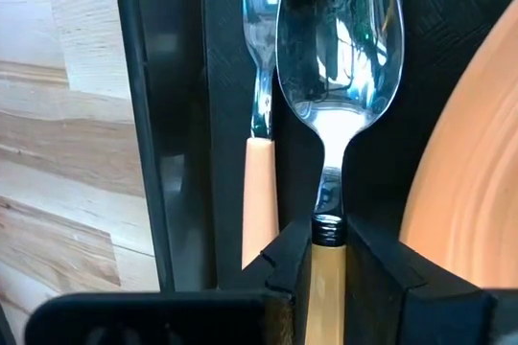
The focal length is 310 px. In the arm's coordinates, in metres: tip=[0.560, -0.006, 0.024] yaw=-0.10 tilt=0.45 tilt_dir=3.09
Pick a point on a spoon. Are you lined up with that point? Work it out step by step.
Spoon: at (339, 34)
Going straight down, the gripper lands at: (331, 226)
Gap right in the picture ≈ -0.002 m
Gap up in the picture ≈ 0.062 m
Picture right, in the arm's axes = (cos(yaw), sin(yaw)) = (cos(-0.10), sin(-0.10)) = (0.995, -0.100)
Picture up, in the arm's axes = (-sin(yaw), cos(yaw)) = (0.100, 0.995)
Move = gap right × picture right + gap up × picture up = -0.002 × (0.995, -0.100) + 0.062 × (0.100, 0.995) = (0.004, 0.062) m
Goal = tip + move = (0.560, -0.006) + (0.004, 0.062) = (0.564, 0.056) m
Length of the move = √(0.004² + 0.062²) = 0.062 m
Lined up (within 0.02 m)? 0.062 ≥ 0.02, so no
